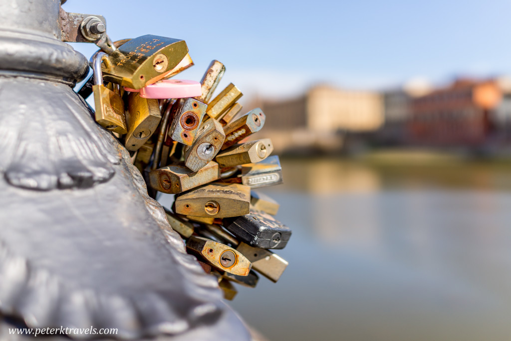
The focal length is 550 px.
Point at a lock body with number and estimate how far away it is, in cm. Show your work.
Location: (144, 61)
Edge pixels: (103, 74), (187, 46)
Size in pixels = sqrt((187 - 103)^2 + (74 - 46)^2) = 89 px
Real size ≈ 5.5 cm
Distance = focal length * real size / size in pixels = 550 * 5.5 / 89 = 34.0 cm
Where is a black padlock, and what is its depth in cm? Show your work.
Location: (258, 230)
Edge pixels: (223, 221), (289, 237)
Size in pixels = sqrt((289 - 223)^2 + (237 - 221)^2) = 68 px
Real size ≈ 4.7 cm
Distance = focal length * real size / size in pixels = 550 * 4.7 / 68 = 38.0 cm
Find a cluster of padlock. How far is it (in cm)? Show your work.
Location: (194, 154)
Edge pixels: (121, 41), (274, 281)
Size in pixels = sqrt((274 - 121)^2 + (281 - 41)^2) = 285 px
Real size ≈ 19.4 cm
Distance = focal length * real size / size in pixels = 550 * 19.4 / 285 = 37.4 cm
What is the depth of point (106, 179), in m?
0.306
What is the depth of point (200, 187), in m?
0.376
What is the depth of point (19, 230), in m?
0.279
